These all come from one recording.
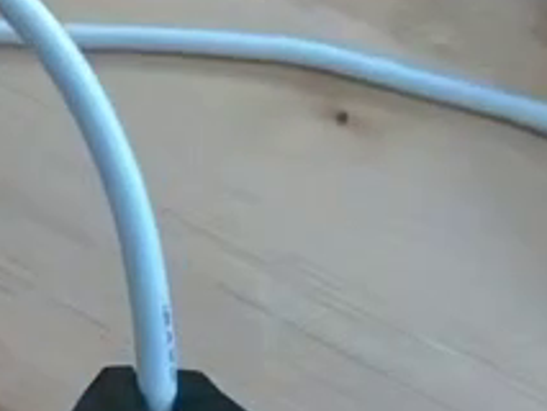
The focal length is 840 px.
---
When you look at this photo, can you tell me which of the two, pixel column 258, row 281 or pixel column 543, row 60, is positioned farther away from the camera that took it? Of pixel column 258, row 281 and pixel column 543, row 60, the one sitting further away is pixel column 543, row 60.
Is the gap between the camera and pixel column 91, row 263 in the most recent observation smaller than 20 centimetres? Yep
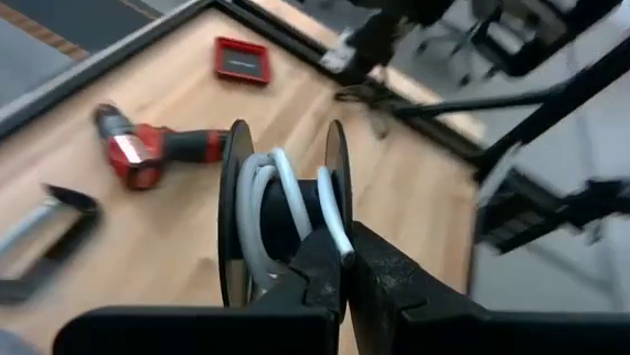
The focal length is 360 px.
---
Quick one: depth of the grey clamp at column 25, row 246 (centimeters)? The grey clamp at column 25, row 246 sits 42.1 centimetres from the camera.
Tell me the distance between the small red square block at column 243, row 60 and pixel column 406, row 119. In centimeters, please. Pixel column 406, row 119 lies at a distance from the small red square block at column 243, row 60 of about 39.2 centimetres.
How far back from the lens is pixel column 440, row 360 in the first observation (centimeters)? From the lens, pixel column 440, row 360 in the first observation is about 14.5 centimetres away.
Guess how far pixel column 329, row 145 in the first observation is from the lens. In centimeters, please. The estimated depth of pixel column 329, row 145 in the first observation from the camera is 16.5 centimetres.
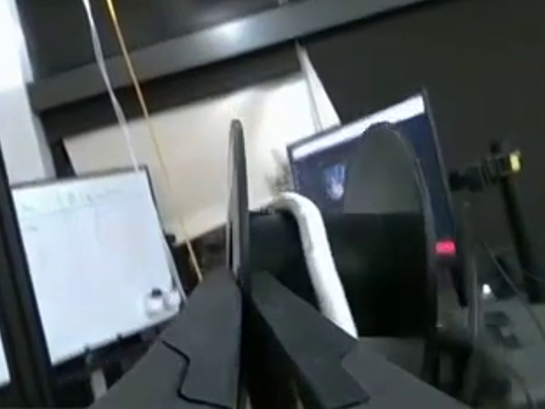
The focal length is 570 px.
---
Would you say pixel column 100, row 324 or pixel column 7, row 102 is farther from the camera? Measured from the camera, the farther of pixel column 100, row 324 and pixel column 7, row 102 is pixel column 7, row 102.
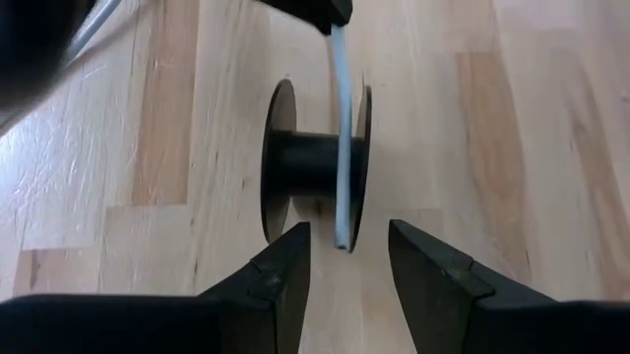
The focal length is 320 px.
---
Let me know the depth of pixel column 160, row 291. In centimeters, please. The distance from the camera to pixel column 160, row 291 is 15.6 centimetres.
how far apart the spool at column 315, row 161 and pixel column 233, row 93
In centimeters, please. From the spool at column 315, row 161 to pixel column 233, row 93 it is 8.0 centimetres.
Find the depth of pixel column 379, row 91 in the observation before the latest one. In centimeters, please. The camera sees pixel column 379, row 91 in the observation before the latest one at a depth of 341.7 centimetres.
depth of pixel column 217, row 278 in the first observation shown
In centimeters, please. Seen from the camera, pixel column 217, row 278 in the first observation shown lies at a depth of 14.9 centimetres.
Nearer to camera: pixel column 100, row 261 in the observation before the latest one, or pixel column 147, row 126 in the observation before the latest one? Between pixel column 147, row 126 in the observation before the latest one and pixel column 100, row 261 in the observation before the latest one, the nearer to the camera turns out to be pixel column 100, row 261 in the observation before the latest one.
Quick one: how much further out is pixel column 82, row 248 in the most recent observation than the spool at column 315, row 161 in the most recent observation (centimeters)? Along the optical axis, pixel column 82, row 248 in the most recent observation lies beyond the spool at column 315, row 161 in the most recent observation by 3.3 centimetres.
